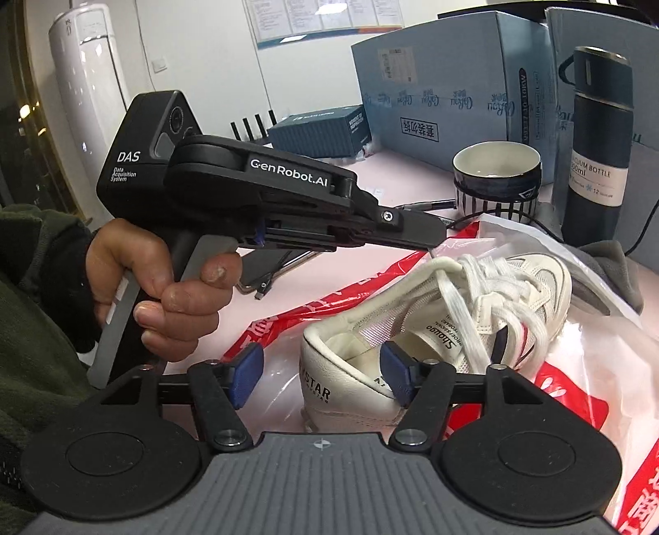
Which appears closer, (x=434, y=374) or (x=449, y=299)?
(x=434, y=374)

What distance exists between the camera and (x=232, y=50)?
1525 mm

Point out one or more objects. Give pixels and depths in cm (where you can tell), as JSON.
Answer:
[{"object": "striped bowl", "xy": [496, 177]}, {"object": "dark vacuum bottle", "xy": [597, 148]}, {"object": "red-and-white plastic bag", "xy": [584, 370]}, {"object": "white sneaker", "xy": [436, 324], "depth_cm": 14.7}]

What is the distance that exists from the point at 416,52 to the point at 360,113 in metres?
0.225

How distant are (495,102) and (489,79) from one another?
3.5 cm

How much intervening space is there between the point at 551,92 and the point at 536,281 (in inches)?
15.46

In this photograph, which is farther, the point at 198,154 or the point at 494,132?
the point at 494,132

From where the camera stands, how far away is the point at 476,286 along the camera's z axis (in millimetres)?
147

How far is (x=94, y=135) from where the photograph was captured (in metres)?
1.082

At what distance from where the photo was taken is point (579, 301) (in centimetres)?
19.4

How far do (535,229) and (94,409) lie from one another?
1.071ft

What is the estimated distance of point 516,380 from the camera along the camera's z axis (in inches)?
2.96

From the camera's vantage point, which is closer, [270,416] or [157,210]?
[157,210]

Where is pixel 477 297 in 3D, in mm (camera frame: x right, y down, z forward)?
(83, 12, 146)

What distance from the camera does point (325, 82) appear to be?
72.75 inches

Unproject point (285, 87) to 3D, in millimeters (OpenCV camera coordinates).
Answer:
(-227, -1255, 1772)

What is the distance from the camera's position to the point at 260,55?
1.609 meters

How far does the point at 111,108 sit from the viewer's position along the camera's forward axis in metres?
1.082
